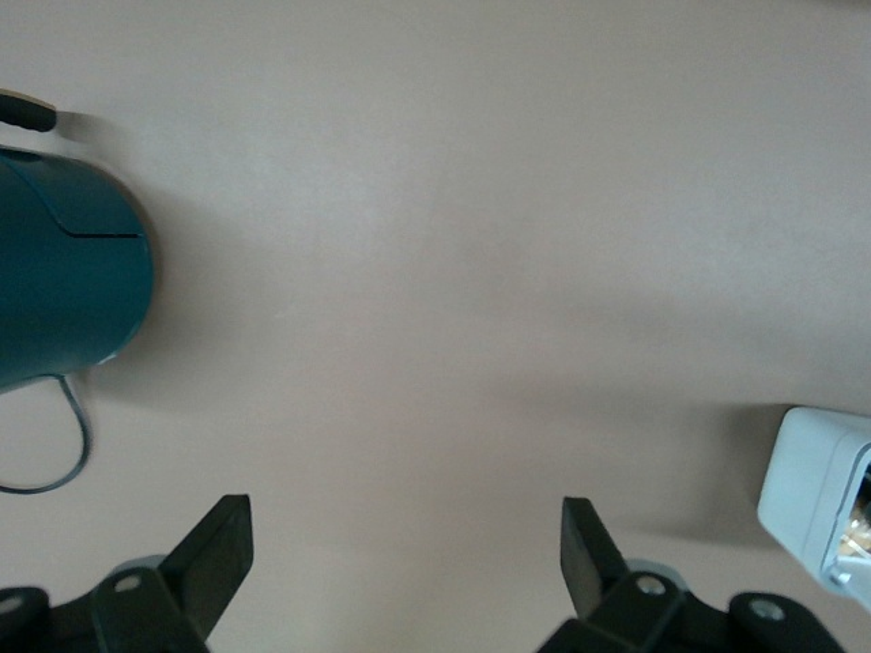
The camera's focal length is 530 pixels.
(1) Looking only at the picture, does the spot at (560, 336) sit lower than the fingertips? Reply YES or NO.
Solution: NO
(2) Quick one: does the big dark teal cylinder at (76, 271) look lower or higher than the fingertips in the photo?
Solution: higher
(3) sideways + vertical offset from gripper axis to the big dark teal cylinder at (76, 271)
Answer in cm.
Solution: 30.5 cm left and 8.9 cm up
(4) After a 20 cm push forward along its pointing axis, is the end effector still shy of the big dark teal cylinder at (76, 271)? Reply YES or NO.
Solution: YES
